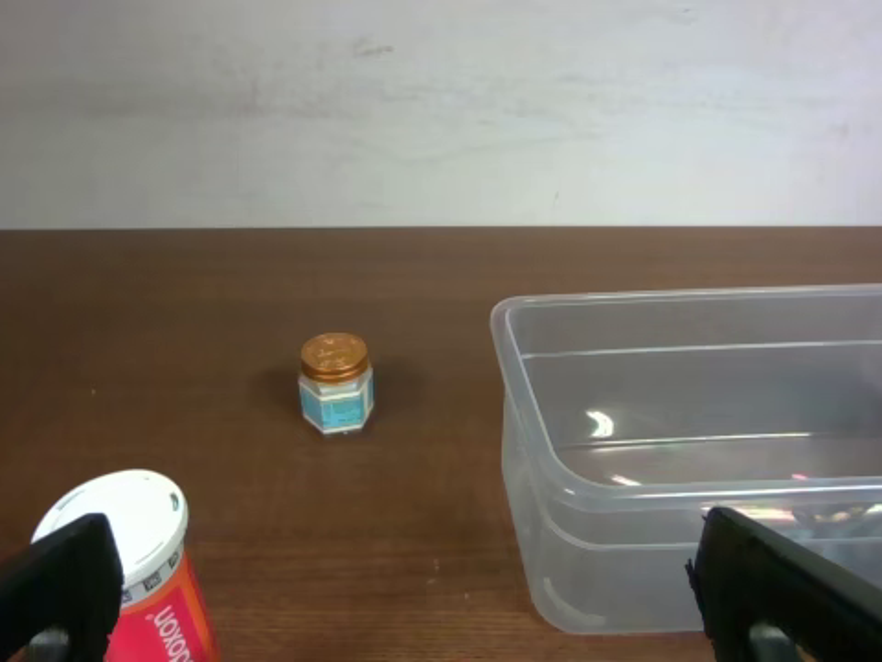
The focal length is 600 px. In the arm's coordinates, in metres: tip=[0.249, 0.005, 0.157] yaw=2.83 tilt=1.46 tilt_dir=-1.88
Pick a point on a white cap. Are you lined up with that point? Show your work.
White cap: pixel (136, 495)
Where the gripper would land if lowered straight down: below the image
Offset right in the image ≈ -0.074 m
Offset up in the image ≈ 0.051 m
Image right, in the arm's axes = (cos(yaw), sin(yaw)) = (cos(2.83), sin(2.83)) = (-0.952, 0.307)
Image up, in the arm's axes = (-sin(yaw), cos(yaw)) = (-0.307, -0.952)
Move = offset right × image right + offset up × image up = -0.074 × (-0.952, 0.307) + 0.051 × (-0.307, -0.952) = (0.055, -0.071) m
New position = tip + move = (0.249, 0.005) + (0.055, -0.071) = (0.304, -0.066) m
Distance to move = √(0.055² + (-0.071)²) = 0.090 m
Lined up (within 0.02 m)? 0.090 ≥ 0.02, so no
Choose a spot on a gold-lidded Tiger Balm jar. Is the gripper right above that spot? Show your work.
Gold-lidded Tiger Balm jar: pixel (335, 385)
Where the gripper would land if lowered straight down: below the image
Offset right in the image ≈ -0.044 m
Offset up in the image ≈ 0.208 m
Image right, in the arm's axes = (cos(yaw), sin(yaw)) = (cos(2.83), sin(2.83)) = (-0.952, 0.307)
Image up, in the arm's axes = (-sin(yaw), cos(yaw)) = (-0.307, -0.952)
Move = offset right × image right + offset up × image up = -0.044 × (-0.952, 0.307) + 0.208 × (-0.307, -0.952) = (-0.022, -0.212) m
New position = tip + move = (0.249, 0.005) + (-0.022, -0.212) = (0.227, -0.207) m
Distance to move = √((-0.022)² + (-0.212)²) = 0.213 m
Lined up (within 0.02 m)? 0.213 ≥ 0.02, so no
